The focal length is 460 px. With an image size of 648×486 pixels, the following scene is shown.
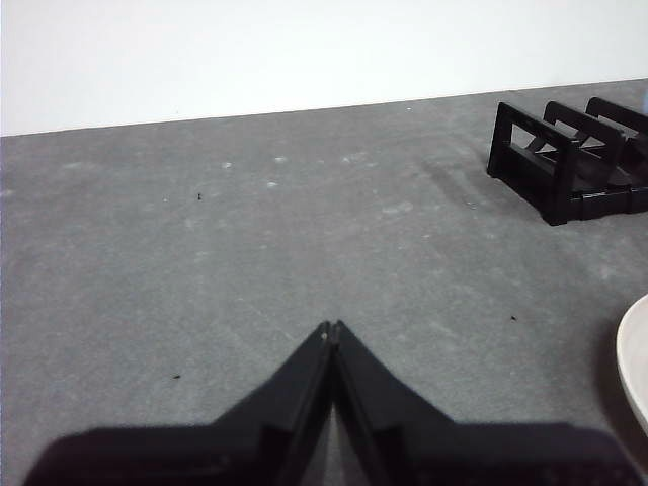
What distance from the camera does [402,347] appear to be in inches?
11.46

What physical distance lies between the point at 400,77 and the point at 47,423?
66.8 cm

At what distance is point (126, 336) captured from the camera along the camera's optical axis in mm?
309

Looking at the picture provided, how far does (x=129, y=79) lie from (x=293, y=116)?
0.242m

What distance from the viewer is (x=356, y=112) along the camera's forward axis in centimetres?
72.1

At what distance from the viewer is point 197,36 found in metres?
0.661

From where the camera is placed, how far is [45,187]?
0.520m

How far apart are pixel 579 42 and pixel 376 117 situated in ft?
1.244

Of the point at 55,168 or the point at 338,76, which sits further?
the point at 338,76

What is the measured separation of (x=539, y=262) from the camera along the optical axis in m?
0.362

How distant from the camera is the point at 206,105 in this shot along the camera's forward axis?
712mm

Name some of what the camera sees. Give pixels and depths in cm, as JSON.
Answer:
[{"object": "rack", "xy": [567, 161], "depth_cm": 37.9}]

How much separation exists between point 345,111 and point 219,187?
301mm

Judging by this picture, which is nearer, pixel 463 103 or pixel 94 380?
pixel 94 380

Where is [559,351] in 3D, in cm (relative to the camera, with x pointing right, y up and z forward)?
(14.0, -6.6, 28.3)

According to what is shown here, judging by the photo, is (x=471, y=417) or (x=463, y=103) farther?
(x=463, y=103)

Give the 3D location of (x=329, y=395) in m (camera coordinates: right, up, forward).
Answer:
(0.000, -0.037, 0.112)

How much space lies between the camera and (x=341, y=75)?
72.4 cm
